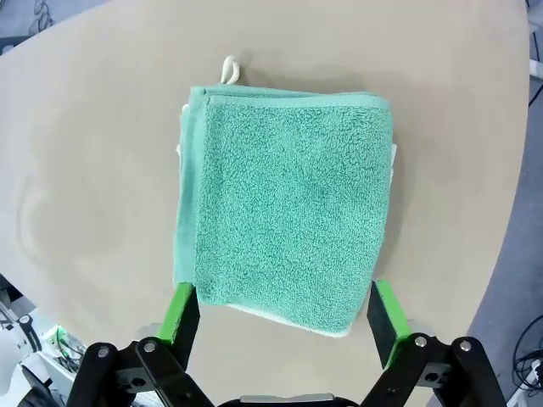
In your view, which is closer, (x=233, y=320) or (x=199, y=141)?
(x=199, y=141)

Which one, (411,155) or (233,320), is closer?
(411,155)

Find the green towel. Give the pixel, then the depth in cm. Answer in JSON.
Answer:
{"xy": [288, 203], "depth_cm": 22.7}

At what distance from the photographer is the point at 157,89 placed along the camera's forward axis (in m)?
0.294

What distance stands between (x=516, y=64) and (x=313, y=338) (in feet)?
1.072

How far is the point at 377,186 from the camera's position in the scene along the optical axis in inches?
7.96

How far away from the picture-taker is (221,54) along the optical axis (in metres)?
0.261

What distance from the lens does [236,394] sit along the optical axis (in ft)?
1.235

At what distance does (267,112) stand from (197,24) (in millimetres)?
141

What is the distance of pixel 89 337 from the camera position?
1.608 ft

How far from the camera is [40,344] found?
2.312 feet

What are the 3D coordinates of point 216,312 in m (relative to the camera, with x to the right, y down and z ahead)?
(-0.066, 0.121, 0.343)

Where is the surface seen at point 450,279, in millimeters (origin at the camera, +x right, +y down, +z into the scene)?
(159, 64, 241)

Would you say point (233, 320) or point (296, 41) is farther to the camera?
point (233, 320)

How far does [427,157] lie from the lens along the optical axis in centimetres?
22.4

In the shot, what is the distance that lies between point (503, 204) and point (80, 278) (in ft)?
1.906

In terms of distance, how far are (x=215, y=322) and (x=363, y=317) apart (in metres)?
0.175

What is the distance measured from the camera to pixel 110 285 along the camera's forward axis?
0.408 metres
